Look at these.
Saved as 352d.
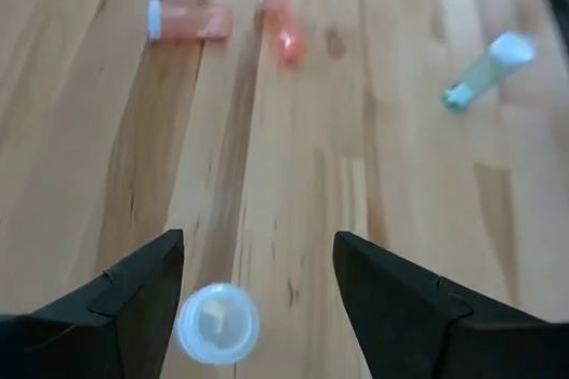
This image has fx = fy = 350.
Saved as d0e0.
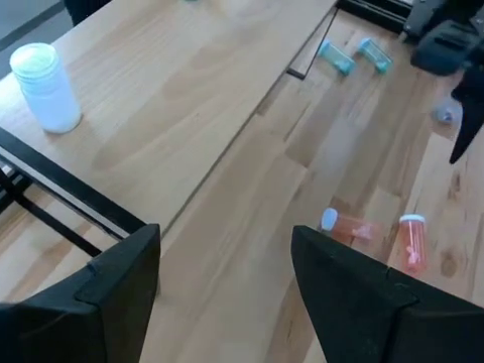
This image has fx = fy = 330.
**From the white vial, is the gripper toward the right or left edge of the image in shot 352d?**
left

